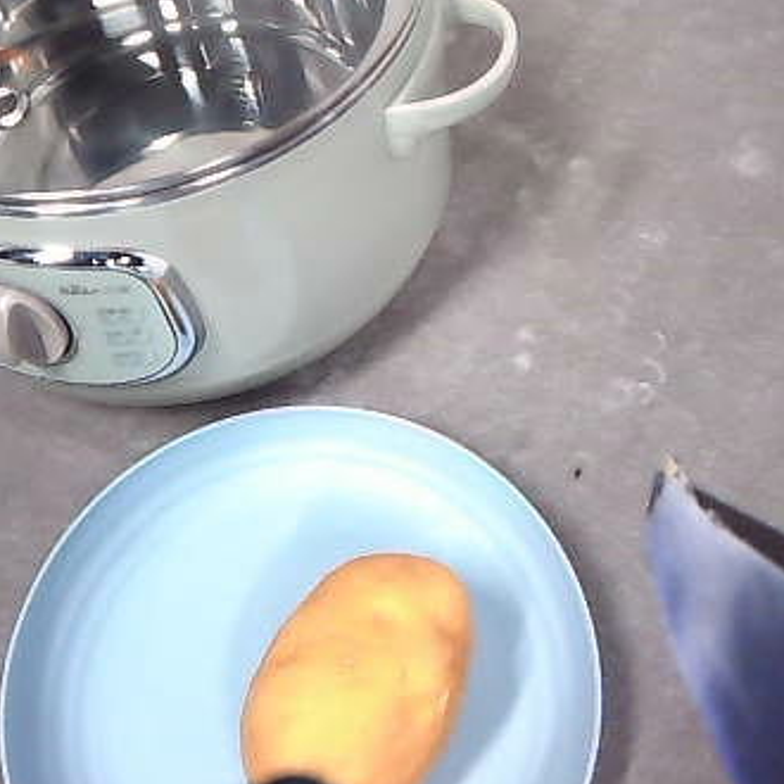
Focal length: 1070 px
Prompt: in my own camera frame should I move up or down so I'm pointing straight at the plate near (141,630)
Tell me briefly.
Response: Looks like down.

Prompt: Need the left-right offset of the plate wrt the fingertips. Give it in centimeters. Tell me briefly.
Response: 5.0 centimetres left, roughly.

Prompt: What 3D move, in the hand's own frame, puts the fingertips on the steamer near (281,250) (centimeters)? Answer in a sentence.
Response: Move the gripper 0.2 centimetres right, 5.2 centimetres down and 24.9 centimetres forward.

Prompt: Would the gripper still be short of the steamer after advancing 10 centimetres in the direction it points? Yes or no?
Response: yes

